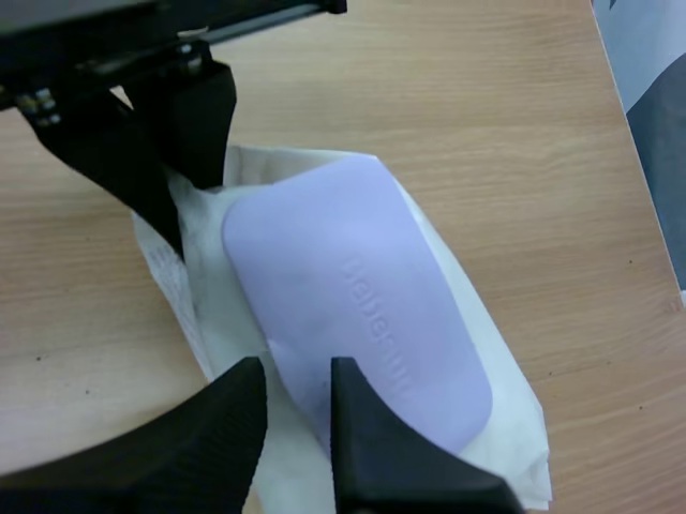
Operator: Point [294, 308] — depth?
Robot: Maybe 125 mm.
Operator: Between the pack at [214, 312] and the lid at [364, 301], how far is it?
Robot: Roughly 47 mm.
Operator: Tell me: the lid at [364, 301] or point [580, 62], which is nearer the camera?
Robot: The nearer one is the lid at [364, 301].
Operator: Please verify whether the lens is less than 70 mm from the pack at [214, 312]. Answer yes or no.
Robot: no
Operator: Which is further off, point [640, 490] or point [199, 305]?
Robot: Point [640, 490] is deeper.
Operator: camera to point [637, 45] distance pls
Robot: Point [637, 45] sits about 313 mm away.
